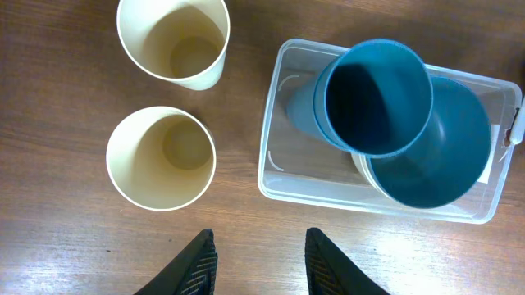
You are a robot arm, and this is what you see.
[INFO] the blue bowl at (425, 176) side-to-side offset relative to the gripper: right 24 centimetres
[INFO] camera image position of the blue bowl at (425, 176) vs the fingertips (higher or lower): higher
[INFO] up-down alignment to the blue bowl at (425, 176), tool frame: down 14 centimetres
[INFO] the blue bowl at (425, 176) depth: 39 centimetres
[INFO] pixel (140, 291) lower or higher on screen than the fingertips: lower
